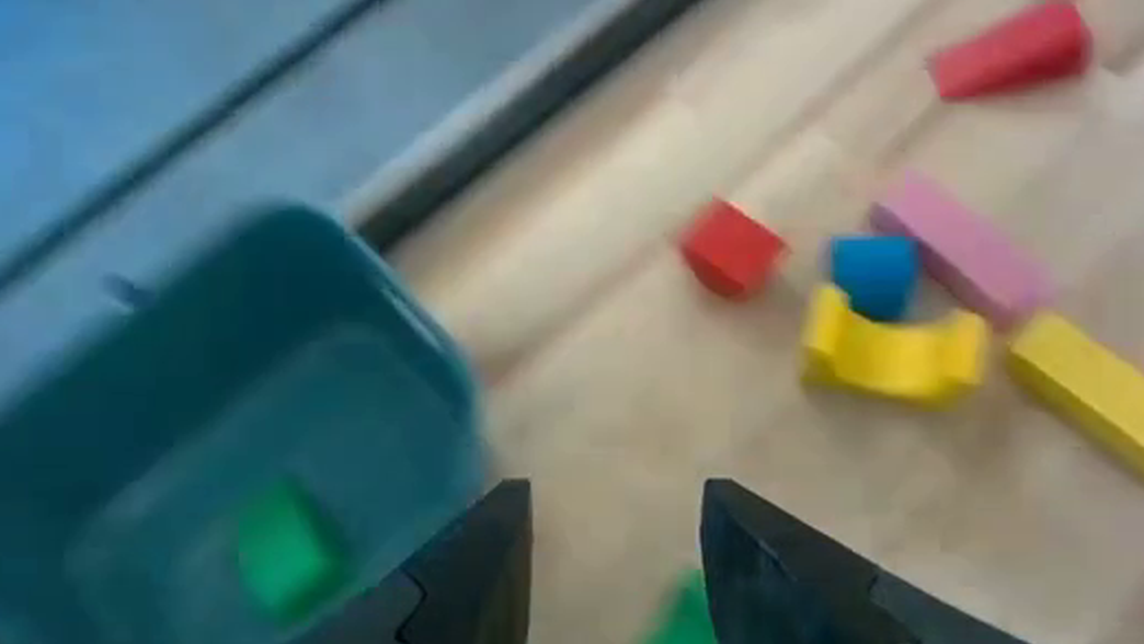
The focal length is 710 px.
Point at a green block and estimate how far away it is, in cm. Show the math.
Location: (283, 546)
Endpoints: (239, 582), (330, 528)
Apparent size = √((330 - 239)² + (582 - 528)²) = 106 px
Actual size ≈ 4.2 cm
Depth = focal length × actual size / apparent size = 710 × 4.2 / 106 = 28.1 cm
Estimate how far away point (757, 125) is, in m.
0.35
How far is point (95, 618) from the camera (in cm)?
30.7
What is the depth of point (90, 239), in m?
1.60
